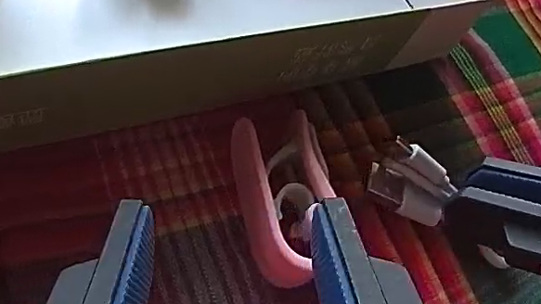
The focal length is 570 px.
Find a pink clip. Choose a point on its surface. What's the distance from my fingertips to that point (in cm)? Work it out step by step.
Where the fingertips would meet: pixel (229, 219), depth: about 13.1 cm
Pink clip: pixel (284, 266), depth: about 14.2 cm
Ahead = object depth - fingertip depth = 14.2 - 13.1 = 1.1 cm
Right of the fingertips: about 1.4 cm
Down from the fingertips: about 1.6 cm
Straight-line distance = sqrt(ahead^2 + right^2 + down^2) = sqrt(1.1^2 + 1.4^2 + 1.6^2) = 2.4 cm
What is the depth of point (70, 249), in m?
0.14
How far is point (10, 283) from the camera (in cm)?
12.6
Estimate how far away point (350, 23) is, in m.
0.16
